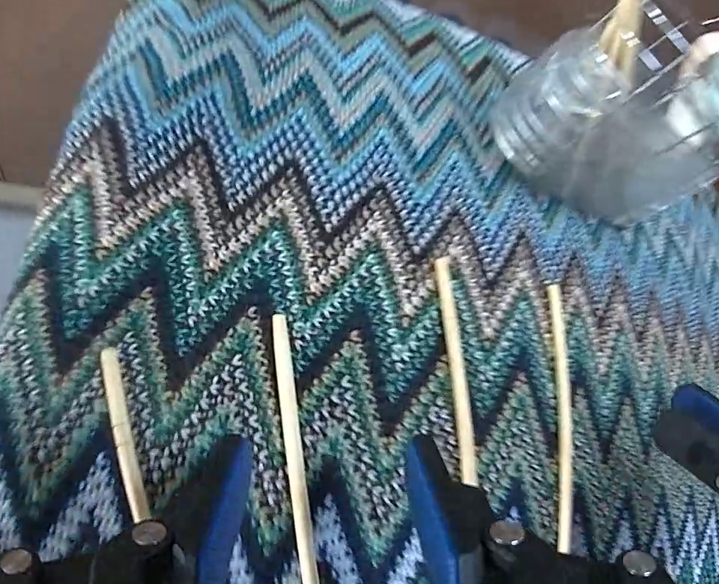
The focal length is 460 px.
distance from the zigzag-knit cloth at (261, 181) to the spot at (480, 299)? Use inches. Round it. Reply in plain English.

4 in

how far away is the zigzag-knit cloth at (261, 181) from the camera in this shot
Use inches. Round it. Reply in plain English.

The camera is 7 in from the zigzag-knit cloth at (261, 181).

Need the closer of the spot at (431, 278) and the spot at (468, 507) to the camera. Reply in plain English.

Should be the spot at (468, 507).

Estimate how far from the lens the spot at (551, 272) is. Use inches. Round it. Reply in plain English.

I'd say 9 in.

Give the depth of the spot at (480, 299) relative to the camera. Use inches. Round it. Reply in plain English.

Estimated at 8 in.

